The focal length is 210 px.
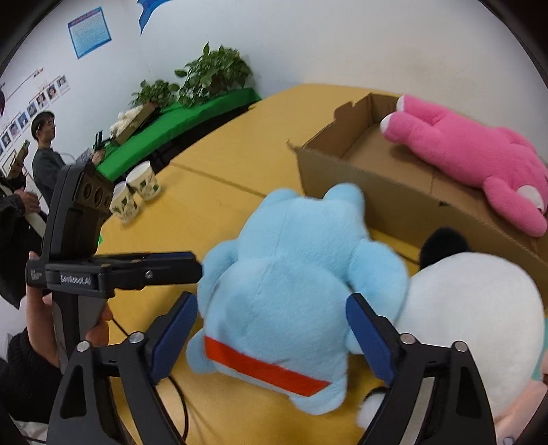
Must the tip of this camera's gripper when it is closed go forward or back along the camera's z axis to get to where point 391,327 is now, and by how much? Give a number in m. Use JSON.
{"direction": "back", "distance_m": 0.054}

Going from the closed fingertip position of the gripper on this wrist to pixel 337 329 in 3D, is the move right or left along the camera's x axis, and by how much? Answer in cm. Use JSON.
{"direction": "right", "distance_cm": 4.0}

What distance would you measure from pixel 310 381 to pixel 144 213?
0.428m

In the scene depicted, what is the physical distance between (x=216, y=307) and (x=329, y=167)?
18.0 cm

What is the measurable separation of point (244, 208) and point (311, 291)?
21.8 centimetres

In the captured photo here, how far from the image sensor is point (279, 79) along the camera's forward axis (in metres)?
0.901

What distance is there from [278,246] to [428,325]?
0.386ft

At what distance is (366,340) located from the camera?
0.266 feet

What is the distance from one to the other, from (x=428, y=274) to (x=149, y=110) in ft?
5.125

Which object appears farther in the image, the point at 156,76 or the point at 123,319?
the point at 156,76

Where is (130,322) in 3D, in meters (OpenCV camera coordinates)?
(-0.196, 0.122, 0.227)

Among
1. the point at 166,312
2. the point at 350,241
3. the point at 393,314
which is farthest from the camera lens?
the point at 166,312

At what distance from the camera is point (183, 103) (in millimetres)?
1014

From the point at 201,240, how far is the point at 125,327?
0.177 meters

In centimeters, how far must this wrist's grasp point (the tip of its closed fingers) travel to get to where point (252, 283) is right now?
1.4

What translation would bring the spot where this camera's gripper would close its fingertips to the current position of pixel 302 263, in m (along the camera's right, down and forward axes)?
(0.021, -0.017, 0.013)

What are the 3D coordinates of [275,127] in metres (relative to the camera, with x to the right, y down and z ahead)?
(0.014, -0.281, 0.494)

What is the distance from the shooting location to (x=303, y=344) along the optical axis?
11.0 cm

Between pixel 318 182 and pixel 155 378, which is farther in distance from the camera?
pixel 318 182

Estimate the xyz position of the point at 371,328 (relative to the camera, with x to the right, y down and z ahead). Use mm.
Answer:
(45, 41, 78)

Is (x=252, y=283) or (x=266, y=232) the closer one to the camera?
(x=252, y=283)

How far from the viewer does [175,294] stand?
9.62 inches

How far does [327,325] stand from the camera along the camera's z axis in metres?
0.114

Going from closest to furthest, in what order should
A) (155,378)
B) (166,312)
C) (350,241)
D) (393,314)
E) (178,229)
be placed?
(155,378)
(393,314)
(350,241)
(166,312)
(178,229)

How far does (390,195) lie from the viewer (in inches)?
7.29

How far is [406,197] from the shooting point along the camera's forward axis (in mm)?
173

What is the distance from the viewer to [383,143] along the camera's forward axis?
13.48 inches
